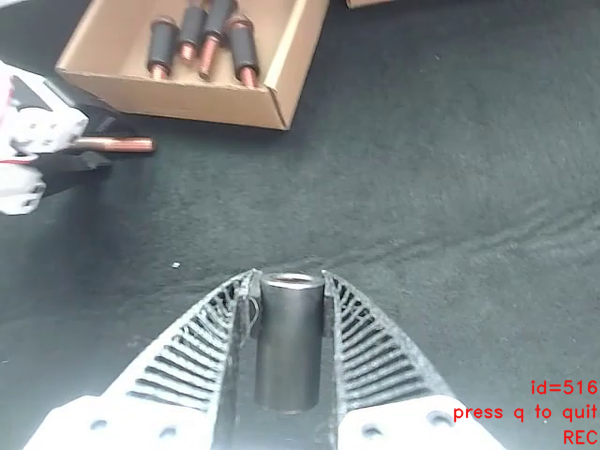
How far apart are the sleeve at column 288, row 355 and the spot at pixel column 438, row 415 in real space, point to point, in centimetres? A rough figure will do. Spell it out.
Five centimetres.

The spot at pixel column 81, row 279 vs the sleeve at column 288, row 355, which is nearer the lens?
The sleeve at column 288, row 355.

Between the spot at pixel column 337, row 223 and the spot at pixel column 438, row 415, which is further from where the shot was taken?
The spot at pixel column 337, row 223.

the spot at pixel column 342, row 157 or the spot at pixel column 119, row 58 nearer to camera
The spot at pixel column 342, row 157.

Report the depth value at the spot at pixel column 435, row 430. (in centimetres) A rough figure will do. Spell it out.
Eight centimetres.

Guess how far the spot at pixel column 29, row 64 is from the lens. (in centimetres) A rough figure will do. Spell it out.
Thirty-six centimetres.

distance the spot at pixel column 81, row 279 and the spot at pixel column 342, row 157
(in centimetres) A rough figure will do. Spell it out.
Nineteen centimetres.

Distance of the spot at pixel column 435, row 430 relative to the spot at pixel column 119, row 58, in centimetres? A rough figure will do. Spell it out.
Thirty-three centimetres.

